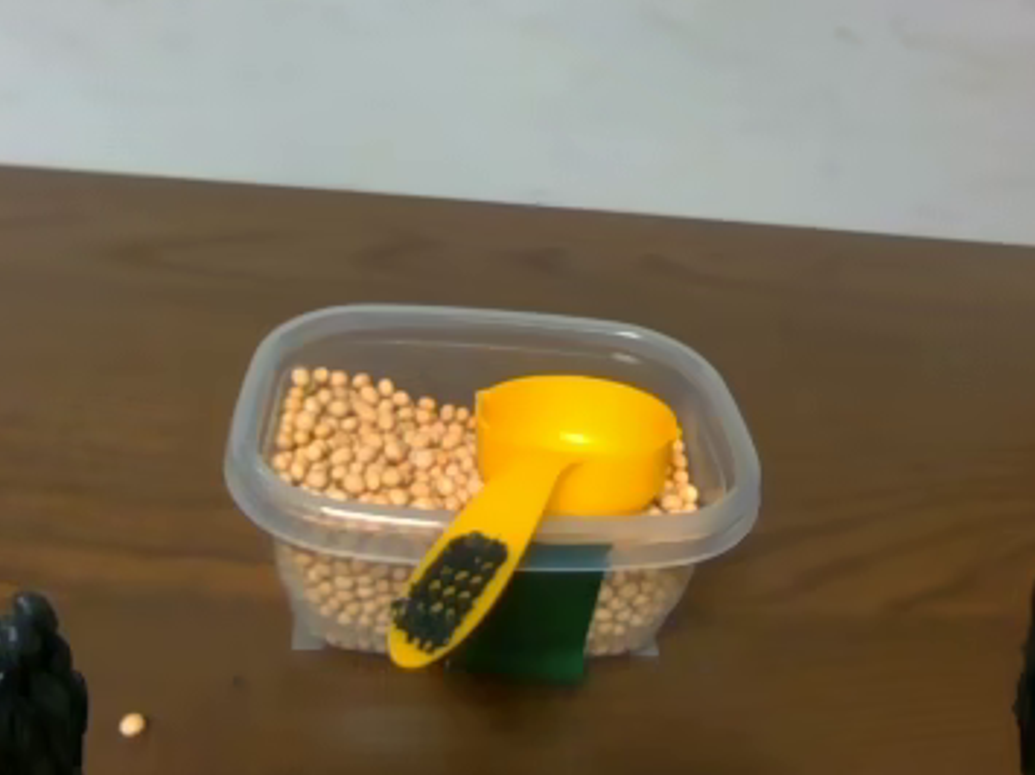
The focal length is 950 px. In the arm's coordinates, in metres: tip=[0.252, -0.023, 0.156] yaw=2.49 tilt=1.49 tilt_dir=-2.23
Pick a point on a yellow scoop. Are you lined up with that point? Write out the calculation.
Yellow scoop: at (578, 432)
Where the gripper would land, going straight down: below the image
Error right in the image ≈ 0.026 m
Error up in the image ≈ 0.190 m
Image right, in the arm's axes = (cos(yaw), sin(yaw)) = (cos(2.49), sin(2.49)) = (-0.795, 0.606)
Image up, in the arm's axes = (-sin(yaw), cos(yaw)) = (-0.606, -0.795)
Move = error right · image right + error up · image up = 0.026 · (-0.795, 0.606) + 0.190 · (-0.606, -0.795) = (-0.136, -0.135) m
Goal = tip + move = (0.252, -0.023) + (-0.136, -0.135) = (0.116, -0.158) m
Distance to move = √((-0.136)² + (-0.135)²) = 0.192 m
Lined up (within 0.02 m)? 0.192 ≥ 0.02, so no
